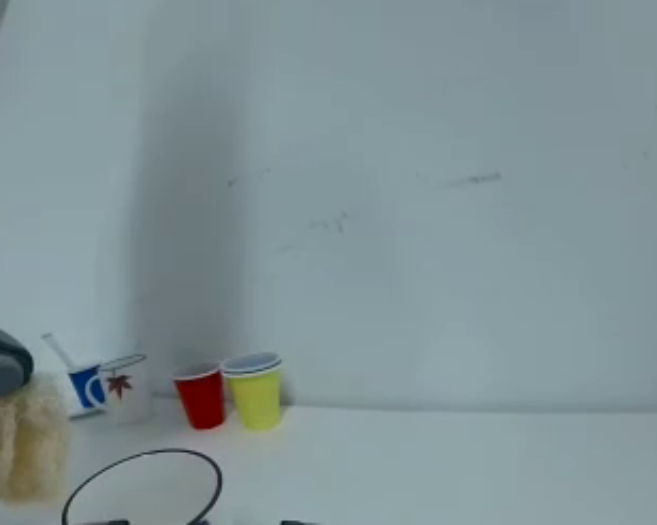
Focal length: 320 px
1. From where this photo was taken, how far away is the point at x=126, y=404, in centimetres? Round it. Tell me briefly.
Its depth is about 36 cm.
2. Is the point at x=474, y=282 nearer than 80 cm to the camera or not? Answer yes or no.
Yes.
3. Camera distance of the point at x=254, y=165, in centimetres? Round it. Tell me briefly.
The depth is 43 cm.
